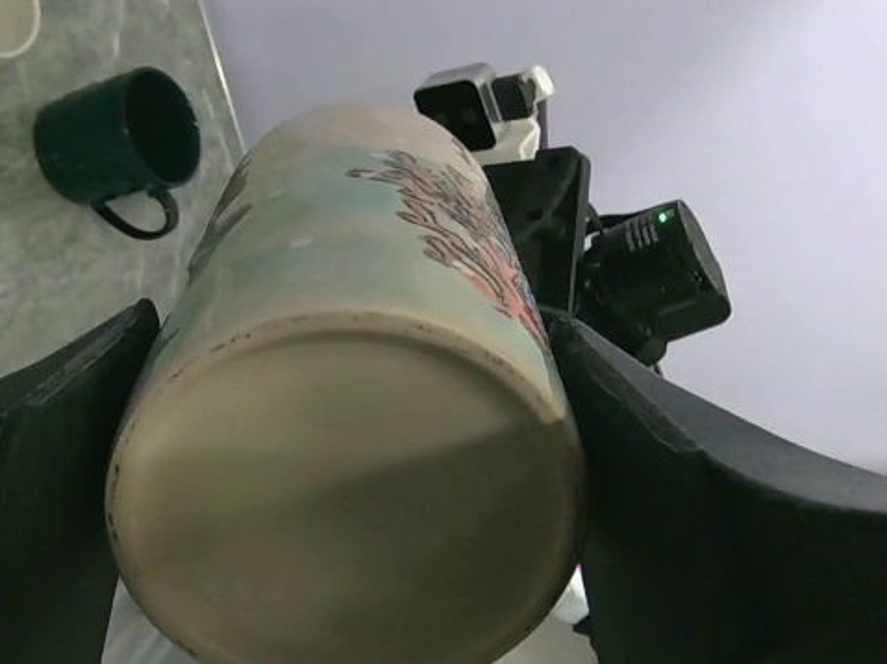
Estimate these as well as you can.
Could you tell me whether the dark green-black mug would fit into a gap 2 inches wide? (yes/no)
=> No.
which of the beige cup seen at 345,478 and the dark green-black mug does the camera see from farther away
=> The dark green-black mug.
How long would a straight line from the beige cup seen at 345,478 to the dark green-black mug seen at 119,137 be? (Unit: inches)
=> 17.2 inches.
